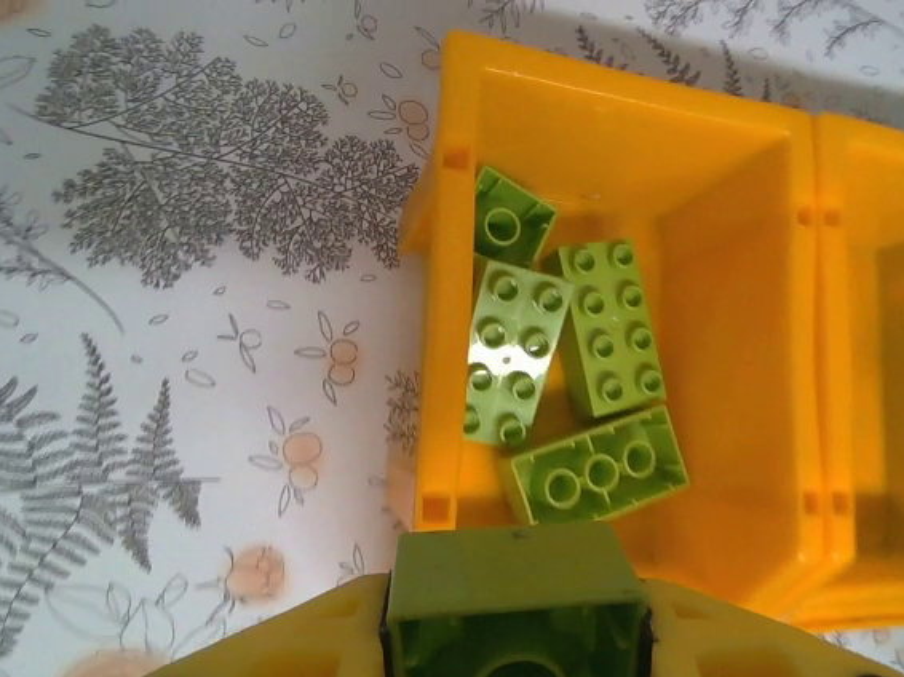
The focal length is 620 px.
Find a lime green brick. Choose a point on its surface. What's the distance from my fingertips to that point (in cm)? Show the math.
Where the fingertips would meet: pixel (515, 611), depth ≈ 9.4 cm
Lime green brick: pixel (518, 615), depth ≈ 7.5 cm
Forward = object depth - fingertip depth = 7.5 - 9.4 = -1.9 cm
Right of the fingertips ≈ 0.0 cm
Down from the fingertips ≈ -0.6 cm
Total distance = sqrt(forward^2 + right^2 + down^2) = sqrt((-1.9)^2 + 0.0^2 + (-0.6)^2) = 2.0 cm
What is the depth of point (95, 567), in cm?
19.6
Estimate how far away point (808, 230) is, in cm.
19.2
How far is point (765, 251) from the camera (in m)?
0.20
